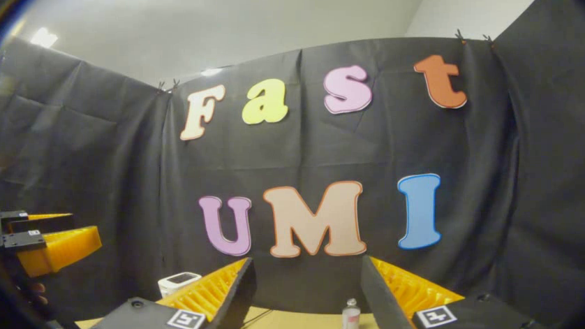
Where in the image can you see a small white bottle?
(351, 318)

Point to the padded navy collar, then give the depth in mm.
I can't find the padded navy collar in this picture.

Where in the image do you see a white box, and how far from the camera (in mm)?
(178, 283), 722 mm

